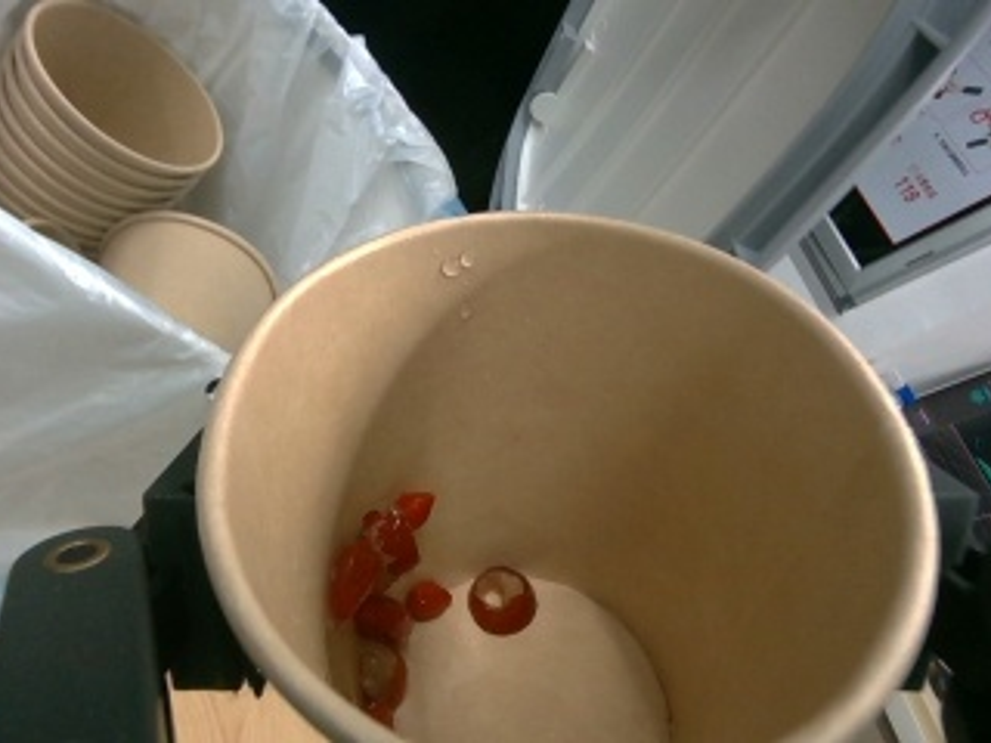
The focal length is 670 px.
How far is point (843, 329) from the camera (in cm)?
132.8
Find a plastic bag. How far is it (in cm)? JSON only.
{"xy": [10, 379], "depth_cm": 13.5}
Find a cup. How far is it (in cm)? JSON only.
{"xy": [552, 366], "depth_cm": 11.5}
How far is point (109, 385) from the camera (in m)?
0.14
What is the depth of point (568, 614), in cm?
14.1
